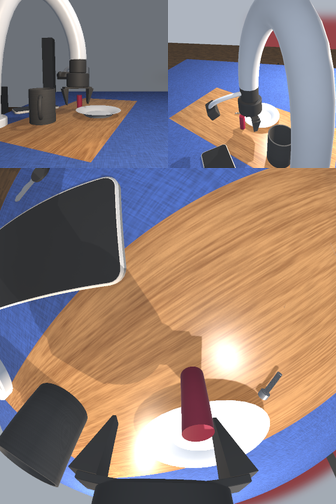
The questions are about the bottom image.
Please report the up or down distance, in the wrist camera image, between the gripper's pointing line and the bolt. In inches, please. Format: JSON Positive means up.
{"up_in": 0.4}
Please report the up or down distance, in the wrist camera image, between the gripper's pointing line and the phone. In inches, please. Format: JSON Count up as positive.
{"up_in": 5.2}
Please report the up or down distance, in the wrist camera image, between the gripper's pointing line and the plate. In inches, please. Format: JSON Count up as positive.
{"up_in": -4.1}
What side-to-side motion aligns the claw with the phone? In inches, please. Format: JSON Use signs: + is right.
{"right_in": -2.7}
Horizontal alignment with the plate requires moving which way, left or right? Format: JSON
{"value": "right"}
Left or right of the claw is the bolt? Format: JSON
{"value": "right"}
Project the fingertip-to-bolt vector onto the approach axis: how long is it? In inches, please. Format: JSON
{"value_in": 0.7}
